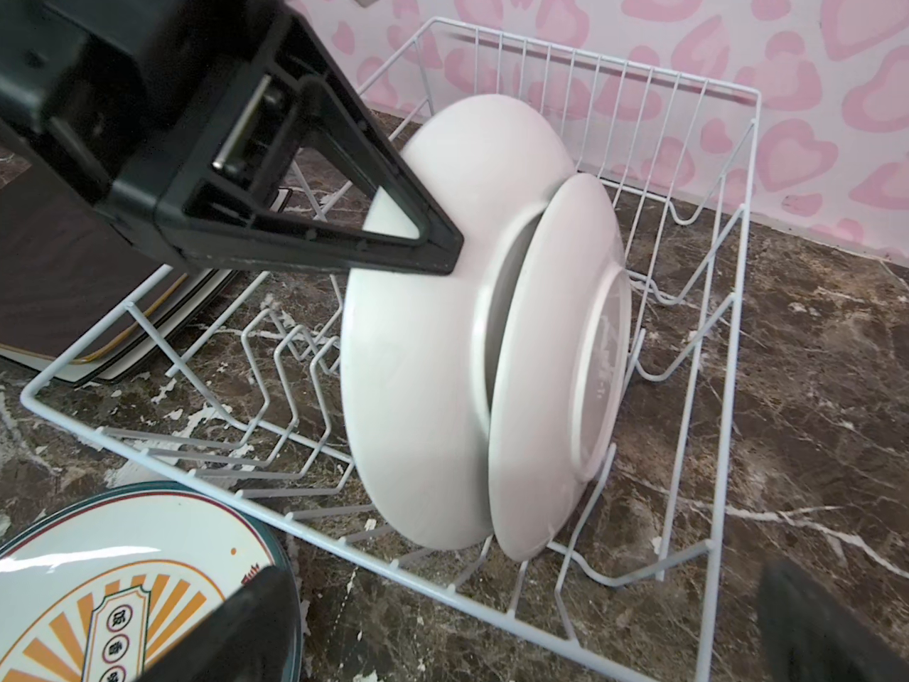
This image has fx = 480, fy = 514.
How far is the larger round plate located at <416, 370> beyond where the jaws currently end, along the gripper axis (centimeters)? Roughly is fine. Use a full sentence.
The larger round plate located at <416, 370> lies ahead of the gripper tips, along the gripper axis, by 8 centimeters.

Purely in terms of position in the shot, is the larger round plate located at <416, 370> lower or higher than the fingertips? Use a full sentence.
In the shot, the larger round plate located at <416, 370> appears higher than the fingertips.

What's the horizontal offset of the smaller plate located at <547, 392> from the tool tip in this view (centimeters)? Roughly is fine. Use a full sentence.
The left/right gap between the gripper fingers and the smaller plate located at <547, 392> measures 1 centimeter right.

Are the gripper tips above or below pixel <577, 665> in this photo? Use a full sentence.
In the photo, the gripper tips are above pixel <577, 665>.

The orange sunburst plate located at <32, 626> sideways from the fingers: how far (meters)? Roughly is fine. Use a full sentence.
The horizontal offset in the image from the tool tip to the orange sunburst plate located at <32, 626> is 0.27 meters left.

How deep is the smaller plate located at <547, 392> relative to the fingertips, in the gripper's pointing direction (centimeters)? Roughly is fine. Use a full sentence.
Along the tool axis, the smaller plate located at <547, 392> sits beyond the tool tip by 9 centimeters.

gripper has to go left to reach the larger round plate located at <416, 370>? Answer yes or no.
Yes

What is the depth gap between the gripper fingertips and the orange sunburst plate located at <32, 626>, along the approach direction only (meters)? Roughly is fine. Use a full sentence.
The orange sunburst plate located at <32, 626> lies ahead of the gripper tips, along the gripper axis, by 0.10 meters.

